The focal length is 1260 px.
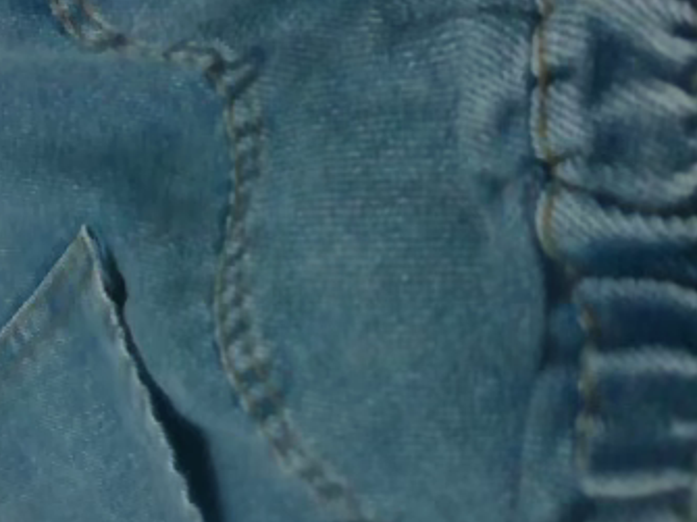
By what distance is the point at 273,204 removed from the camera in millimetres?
185

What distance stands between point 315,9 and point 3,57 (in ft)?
0.226

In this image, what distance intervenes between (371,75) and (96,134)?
73 mm

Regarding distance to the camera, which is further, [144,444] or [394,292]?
[144,444]

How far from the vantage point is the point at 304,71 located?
0.594ft

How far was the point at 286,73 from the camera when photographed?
7.27 inches

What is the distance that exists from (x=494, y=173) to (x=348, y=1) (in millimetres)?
33

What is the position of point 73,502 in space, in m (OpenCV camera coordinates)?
(-0.058, 0.051, 0.261)

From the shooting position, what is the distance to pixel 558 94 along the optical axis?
14.5cm

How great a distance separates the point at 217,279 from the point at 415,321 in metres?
0.044

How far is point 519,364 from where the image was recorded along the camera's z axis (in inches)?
6.14

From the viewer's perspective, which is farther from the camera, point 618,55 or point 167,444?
point 167,444

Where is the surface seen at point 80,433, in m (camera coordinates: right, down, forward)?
(-0.054, 0.035, 0.252)

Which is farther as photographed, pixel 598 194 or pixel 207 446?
pixel 207 446

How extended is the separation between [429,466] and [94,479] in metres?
0.105

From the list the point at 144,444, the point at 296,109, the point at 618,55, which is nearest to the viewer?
the point at 618,55

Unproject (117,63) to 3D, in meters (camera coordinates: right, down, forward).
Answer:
(-0.038, -0.033, 0.209)

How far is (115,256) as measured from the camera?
8.78 inches

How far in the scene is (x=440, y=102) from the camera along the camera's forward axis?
0.158 m

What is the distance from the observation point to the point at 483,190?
155mm

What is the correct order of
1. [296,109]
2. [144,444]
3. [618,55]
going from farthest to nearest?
[144,444], [296,109], [618,55]

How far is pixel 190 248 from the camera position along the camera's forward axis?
20.3 centimetres

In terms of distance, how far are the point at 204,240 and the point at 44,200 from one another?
0.055 metres
